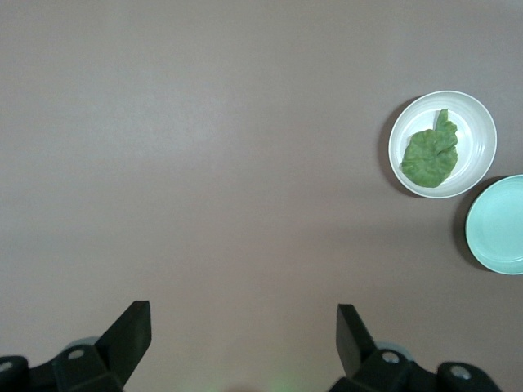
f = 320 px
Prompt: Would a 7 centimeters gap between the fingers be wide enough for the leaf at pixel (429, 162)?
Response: nope

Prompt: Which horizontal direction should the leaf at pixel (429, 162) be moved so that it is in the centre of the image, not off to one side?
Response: left

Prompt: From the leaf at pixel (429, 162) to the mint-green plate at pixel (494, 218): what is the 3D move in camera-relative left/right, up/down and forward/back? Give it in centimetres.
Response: right 14.1 centimeters, down 10.7 centimeters and forward 2.1 centimeters

